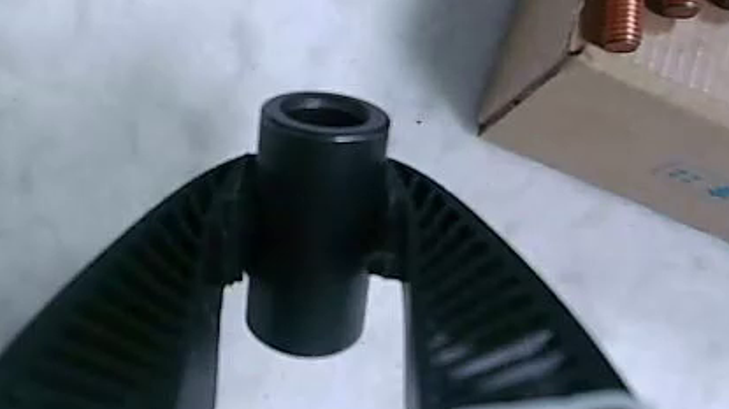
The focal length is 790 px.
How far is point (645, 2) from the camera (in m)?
0.207
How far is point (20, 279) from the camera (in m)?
0.162
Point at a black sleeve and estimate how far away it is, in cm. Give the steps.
Location: (317, 257)
Endpoints: (309, 355), (329, 94)
Span in the image = √((329 - 309)² + (355 - 94)²) = 262 px
True span ≈ 4.2 cm
Depth = focal length × true span / span in the image = 790 × 4.2 / 262 = 12.7 cm
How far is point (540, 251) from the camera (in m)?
0.180
